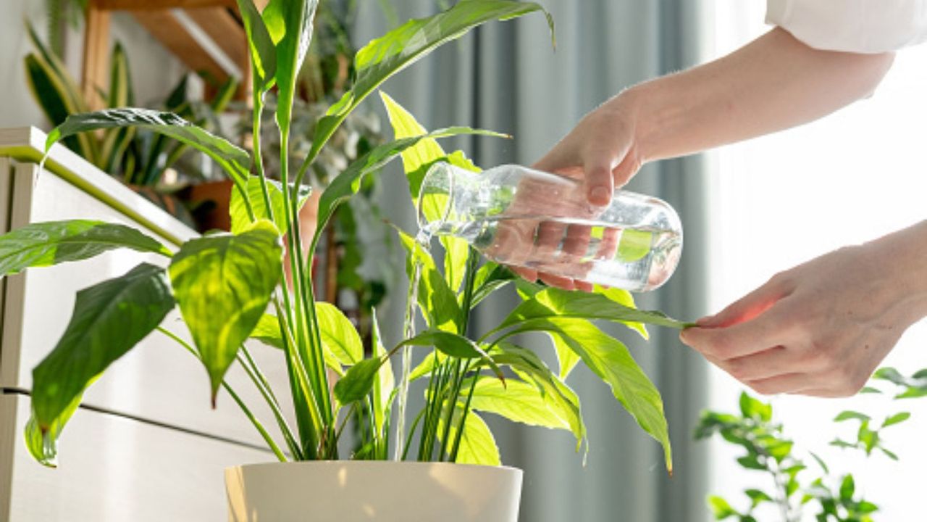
Query: Before I do anything, I need to know how wide the clear glass bottle at (553, 225) is. No need to be exact.
Result: 0.07 m
Query: how far away is the clear glass bottle at (553, 225) from the camera in this shot
No need to be exact.
Result: 1.19 m
Query: Q: distance between the white flower pot at (373, 491) and the clear glass bottle at (553, 225)? No need to be exact.
Result: 0.29 m
Query: How long is the clear glass bottle at (553, 225) please? No need to be exact.
Result: 0.20 m
